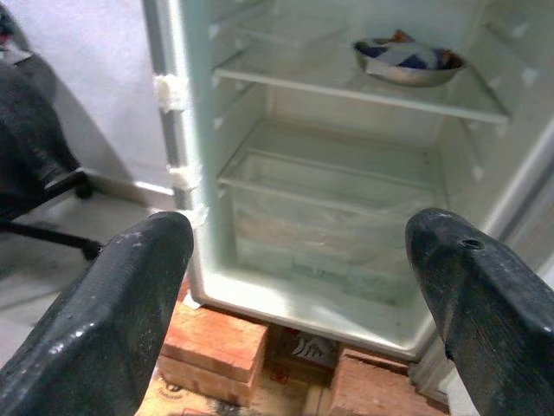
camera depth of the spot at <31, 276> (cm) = 91.4
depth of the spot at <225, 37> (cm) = 48.4
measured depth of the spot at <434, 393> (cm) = 56.3
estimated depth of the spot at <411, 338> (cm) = 60.1
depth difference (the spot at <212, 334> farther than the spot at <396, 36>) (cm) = 11.3
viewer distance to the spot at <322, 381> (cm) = 78.0
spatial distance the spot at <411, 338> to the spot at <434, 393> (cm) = 8.8
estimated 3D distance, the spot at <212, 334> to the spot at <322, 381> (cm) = 29.5
